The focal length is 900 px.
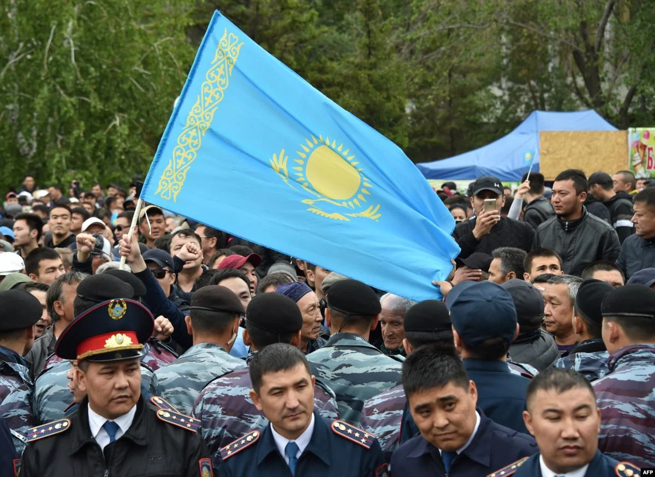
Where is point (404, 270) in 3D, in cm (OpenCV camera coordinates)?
(47, 20, 551)

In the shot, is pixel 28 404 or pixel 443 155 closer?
pixel 28 404

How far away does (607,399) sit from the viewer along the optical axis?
3996 millimetres

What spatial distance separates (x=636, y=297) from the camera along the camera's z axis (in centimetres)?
432

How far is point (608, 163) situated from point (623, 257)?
8704 millimetres

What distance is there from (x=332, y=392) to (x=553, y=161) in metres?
11.6

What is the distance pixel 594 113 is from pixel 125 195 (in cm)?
1236

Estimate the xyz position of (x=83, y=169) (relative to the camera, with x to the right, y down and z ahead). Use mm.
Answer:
(-6793, -1920, 25094)

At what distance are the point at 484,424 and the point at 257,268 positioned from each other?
6.64 m

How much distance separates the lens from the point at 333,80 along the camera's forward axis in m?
33.8

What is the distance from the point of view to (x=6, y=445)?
12.9 feet

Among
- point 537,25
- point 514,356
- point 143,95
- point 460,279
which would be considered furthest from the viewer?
point 537,25

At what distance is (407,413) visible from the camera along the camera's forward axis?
4027mm

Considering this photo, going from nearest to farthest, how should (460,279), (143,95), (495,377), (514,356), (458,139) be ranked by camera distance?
(495,377) → (514,356) → (460,279) → (143,95) → (458,139)

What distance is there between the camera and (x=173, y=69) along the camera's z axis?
88.3ft

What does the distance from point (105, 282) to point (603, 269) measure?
382cm

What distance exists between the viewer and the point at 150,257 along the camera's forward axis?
741 centimetres

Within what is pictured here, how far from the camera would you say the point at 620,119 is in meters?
28.6

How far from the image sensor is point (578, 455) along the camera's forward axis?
3.29 metres

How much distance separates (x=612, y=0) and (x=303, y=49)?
13969 mm

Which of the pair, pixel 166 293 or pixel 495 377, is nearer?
pixel 495 377

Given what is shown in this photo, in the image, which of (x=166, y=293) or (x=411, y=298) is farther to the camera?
(x=166, y=293)

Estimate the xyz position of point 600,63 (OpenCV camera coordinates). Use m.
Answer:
(9.54, -6.11, 31.52)
